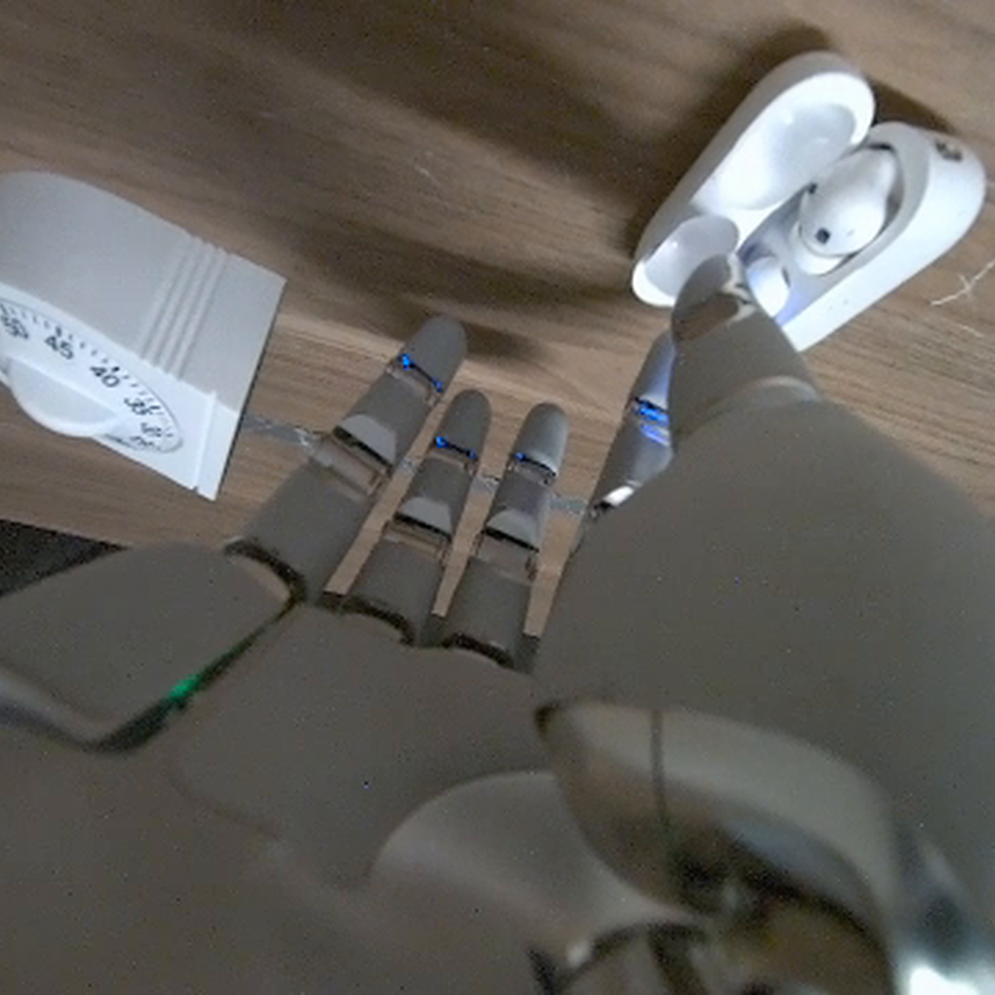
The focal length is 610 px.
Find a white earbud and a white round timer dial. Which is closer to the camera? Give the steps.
White earbud: at (849, 203), depth ≈ 11.9 cm
White round timer dial: at (81, 396), depth ≈ 18.1 cm
Compare the depths: 11.9 < 18.1
Closer: white earbud
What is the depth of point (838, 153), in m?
0.12
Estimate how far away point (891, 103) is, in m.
0.12
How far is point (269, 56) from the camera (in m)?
0.13
